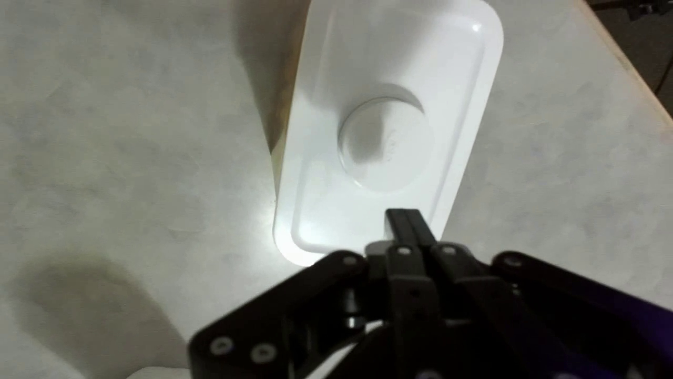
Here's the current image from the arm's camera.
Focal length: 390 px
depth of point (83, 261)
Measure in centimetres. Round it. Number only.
37
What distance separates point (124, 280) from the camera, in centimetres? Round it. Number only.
39
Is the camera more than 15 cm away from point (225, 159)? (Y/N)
Y
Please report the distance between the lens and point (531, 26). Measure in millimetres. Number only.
371
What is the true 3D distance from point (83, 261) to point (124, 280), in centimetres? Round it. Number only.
4
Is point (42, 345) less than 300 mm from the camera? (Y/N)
N
